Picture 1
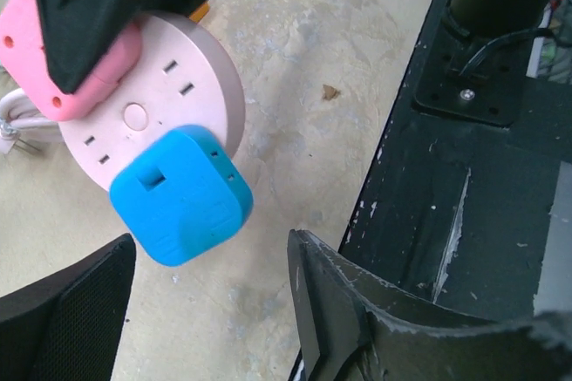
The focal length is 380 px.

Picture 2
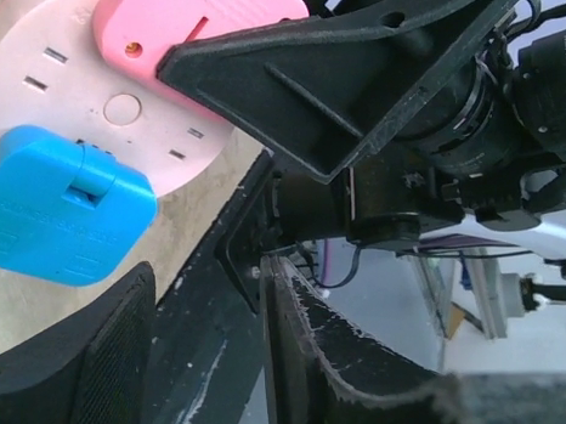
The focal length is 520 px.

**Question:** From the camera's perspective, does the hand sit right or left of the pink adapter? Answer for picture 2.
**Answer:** right

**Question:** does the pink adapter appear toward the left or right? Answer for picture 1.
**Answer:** left

